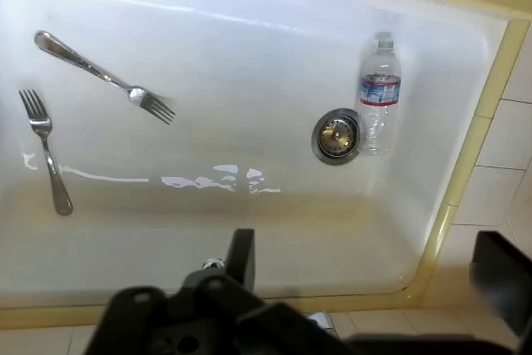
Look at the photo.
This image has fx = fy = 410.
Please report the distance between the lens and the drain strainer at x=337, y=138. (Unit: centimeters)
Approximately 77.1 cm.

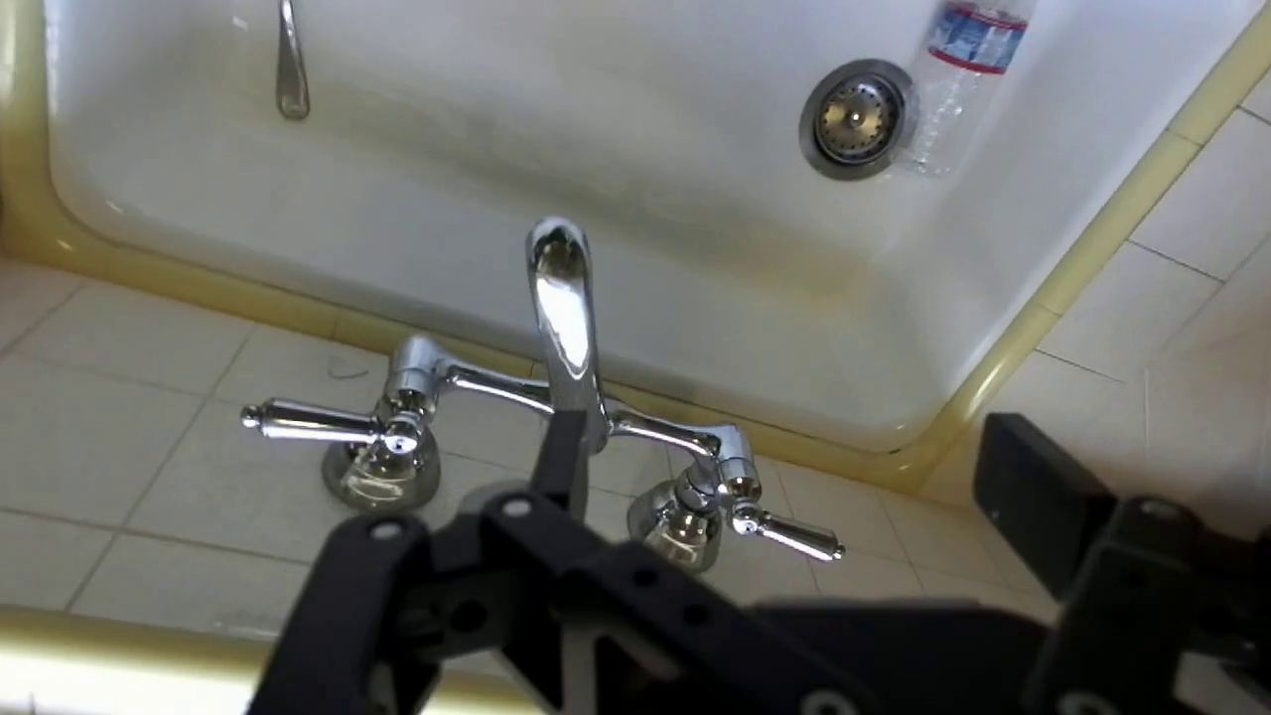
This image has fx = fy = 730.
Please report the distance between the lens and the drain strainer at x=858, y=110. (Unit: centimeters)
Approximately 66.7 cm.

